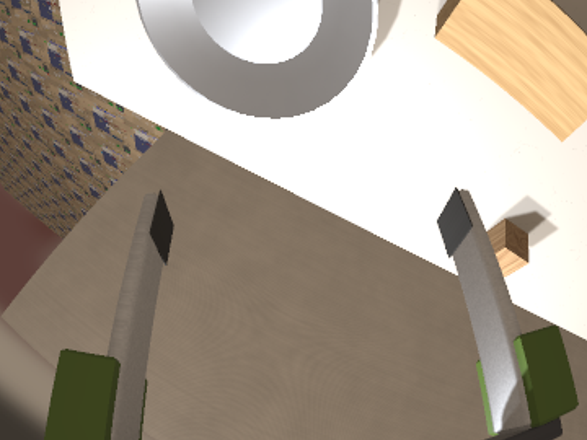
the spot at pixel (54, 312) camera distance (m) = 0.458
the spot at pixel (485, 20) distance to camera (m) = 0.130
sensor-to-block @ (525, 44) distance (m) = 0.129
